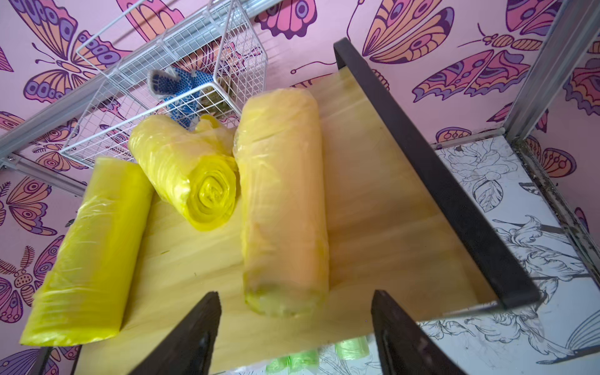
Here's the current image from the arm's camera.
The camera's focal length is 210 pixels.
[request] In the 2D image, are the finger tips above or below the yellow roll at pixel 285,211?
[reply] Below.
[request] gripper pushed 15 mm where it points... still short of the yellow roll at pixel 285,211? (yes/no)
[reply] Yes.
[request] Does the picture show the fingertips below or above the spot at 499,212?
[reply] Below.
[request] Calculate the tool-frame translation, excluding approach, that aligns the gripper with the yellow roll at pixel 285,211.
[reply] Left by 6 mm, up by 22 mm.
